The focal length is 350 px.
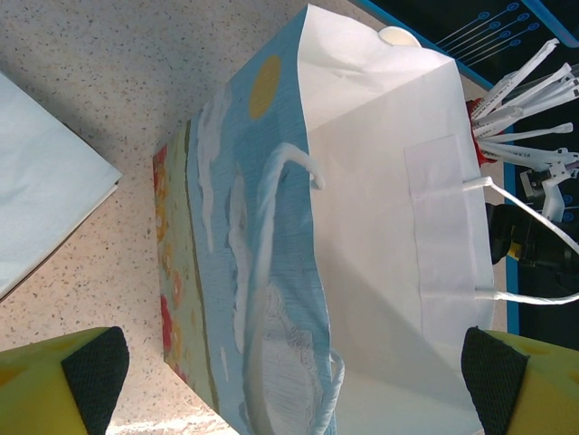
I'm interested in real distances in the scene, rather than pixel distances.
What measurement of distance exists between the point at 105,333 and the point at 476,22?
0.764 m

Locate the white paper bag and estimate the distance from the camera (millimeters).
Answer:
(380, 227), 268 millimeters

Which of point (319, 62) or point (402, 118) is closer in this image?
point (319, 62)

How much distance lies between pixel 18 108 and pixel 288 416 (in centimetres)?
28.0

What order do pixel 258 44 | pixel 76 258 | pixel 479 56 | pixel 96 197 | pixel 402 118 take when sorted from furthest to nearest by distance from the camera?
pixel 479 56 → pixel 258 44 → pixel 76 258 → pixel 96 197 → pixel 402 118

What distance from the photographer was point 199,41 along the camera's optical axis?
408 millimetres

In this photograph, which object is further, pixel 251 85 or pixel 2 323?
pixel 2 323

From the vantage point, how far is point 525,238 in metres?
0.422

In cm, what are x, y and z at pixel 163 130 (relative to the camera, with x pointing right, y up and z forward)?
(-13.5, 9.3, 37.5)

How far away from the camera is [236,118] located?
18.5 cm

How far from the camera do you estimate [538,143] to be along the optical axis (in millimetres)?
781

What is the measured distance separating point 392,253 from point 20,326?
1.019 feet

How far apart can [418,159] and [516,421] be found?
0.621 feet

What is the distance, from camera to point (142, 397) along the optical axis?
337 mm

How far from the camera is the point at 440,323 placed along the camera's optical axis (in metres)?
0.229

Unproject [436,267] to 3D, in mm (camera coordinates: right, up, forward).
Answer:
(97, -33, 231)

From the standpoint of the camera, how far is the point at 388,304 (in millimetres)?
262

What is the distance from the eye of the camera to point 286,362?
0.153 m
